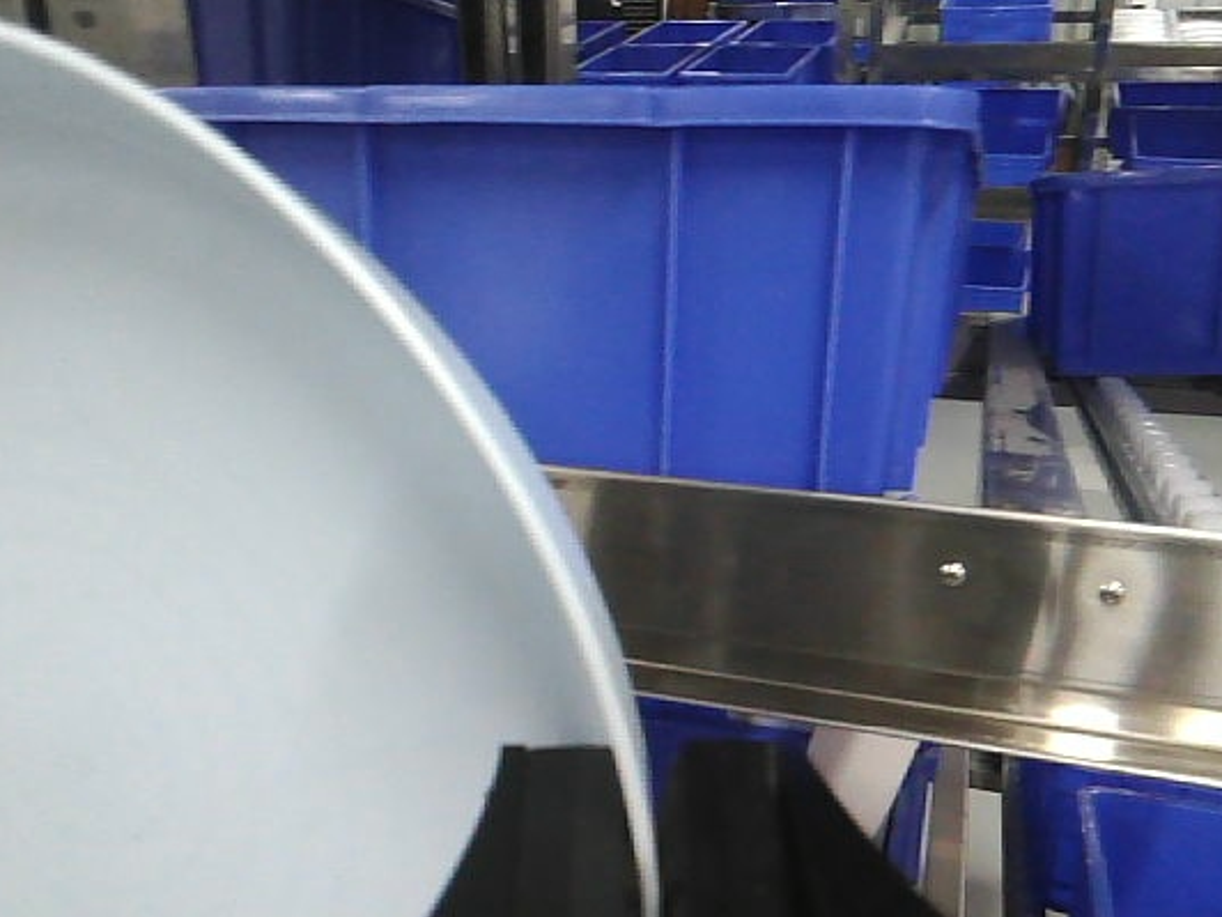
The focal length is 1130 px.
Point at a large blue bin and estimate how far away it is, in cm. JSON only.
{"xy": [598, 274], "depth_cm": 44.5}
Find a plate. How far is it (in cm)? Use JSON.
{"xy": [184, 596], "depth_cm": 14.8}
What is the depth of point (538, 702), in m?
0.133
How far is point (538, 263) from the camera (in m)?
0.452
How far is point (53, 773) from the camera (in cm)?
16.1
